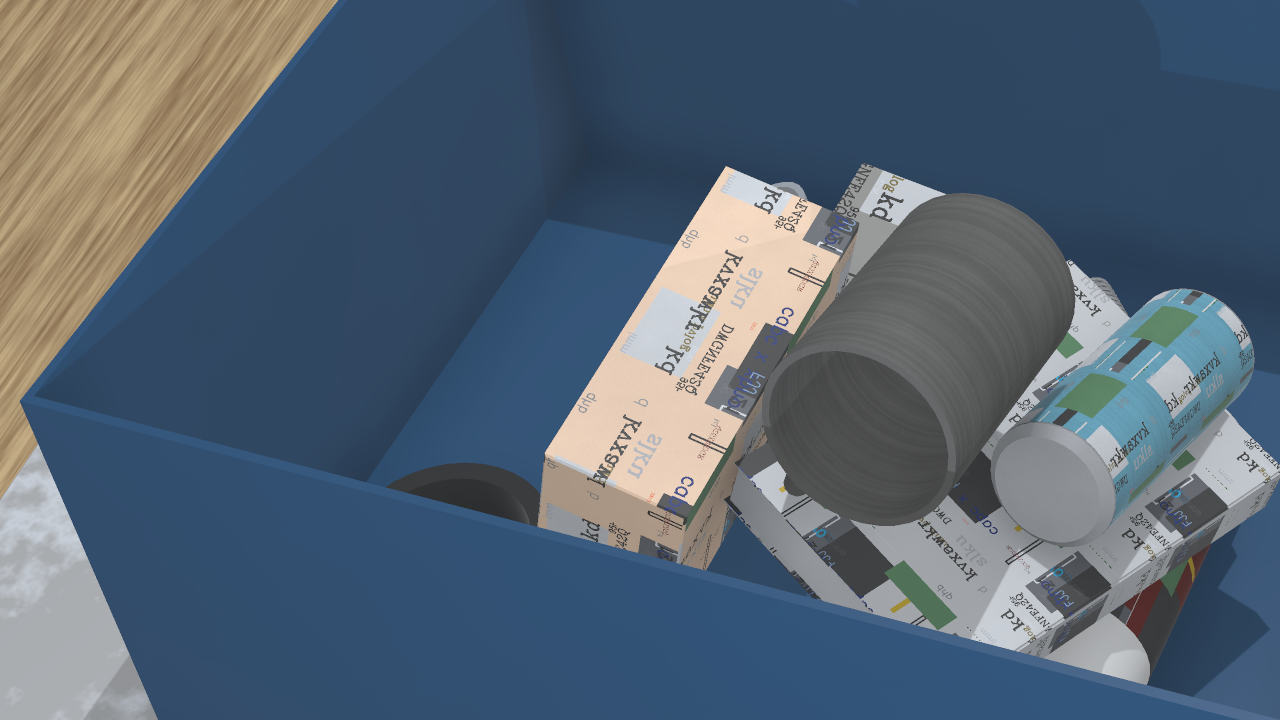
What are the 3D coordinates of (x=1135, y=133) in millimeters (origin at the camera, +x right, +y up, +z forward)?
(220, 101, 1407)

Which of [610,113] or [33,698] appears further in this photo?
[610,113]

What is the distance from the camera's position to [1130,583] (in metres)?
1.23

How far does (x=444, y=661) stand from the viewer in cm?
120.1

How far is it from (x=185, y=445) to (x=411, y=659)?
0.399 feet

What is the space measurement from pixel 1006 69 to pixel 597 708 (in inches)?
15.60

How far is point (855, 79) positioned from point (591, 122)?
0.16 m

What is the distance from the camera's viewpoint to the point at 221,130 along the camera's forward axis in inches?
104.89

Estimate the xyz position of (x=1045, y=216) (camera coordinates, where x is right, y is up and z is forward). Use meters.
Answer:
(0.188, 0.067, 1.471)

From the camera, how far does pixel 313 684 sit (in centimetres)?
125.9

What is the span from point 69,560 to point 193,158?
48.23 inches

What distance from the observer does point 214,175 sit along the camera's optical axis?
1.29 metres

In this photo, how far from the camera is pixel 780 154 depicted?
1523mm

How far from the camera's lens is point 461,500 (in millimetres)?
1420

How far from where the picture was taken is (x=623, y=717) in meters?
1.17

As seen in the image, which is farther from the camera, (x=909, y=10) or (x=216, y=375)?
(x=909, y=10)

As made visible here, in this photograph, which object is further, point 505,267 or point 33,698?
point 505,267

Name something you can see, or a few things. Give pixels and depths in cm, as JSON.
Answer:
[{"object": "mug", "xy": [937, 327], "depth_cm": 113.6}, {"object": "can", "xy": [1122, 417], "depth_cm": 120.8}]
